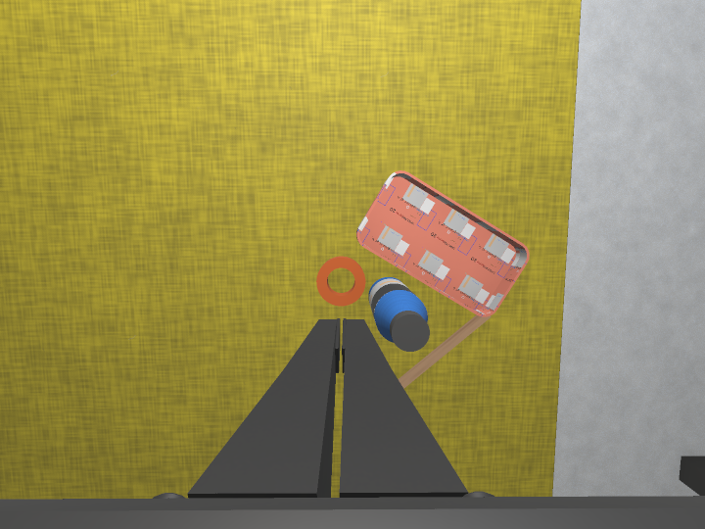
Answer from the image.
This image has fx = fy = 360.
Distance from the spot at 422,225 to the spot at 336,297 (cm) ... 13.0
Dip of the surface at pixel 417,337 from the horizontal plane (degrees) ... 0
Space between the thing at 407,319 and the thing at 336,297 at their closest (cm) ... 0.8
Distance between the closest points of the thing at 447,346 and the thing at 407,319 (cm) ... 6.3
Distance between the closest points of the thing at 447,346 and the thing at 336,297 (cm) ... 11.1
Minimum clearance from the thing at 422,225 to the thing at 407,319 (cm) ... 1.2
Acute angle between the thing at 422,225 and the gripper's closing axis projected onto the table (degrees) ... 31
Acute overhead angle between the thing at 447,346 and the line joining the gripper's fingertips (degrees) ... 40
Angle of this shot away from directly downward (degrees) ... 6
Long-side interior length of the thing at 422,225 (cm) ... 17.6
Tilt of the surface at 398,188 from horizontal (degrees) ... 0
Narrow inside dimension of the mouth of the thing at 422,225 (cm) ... 8.8
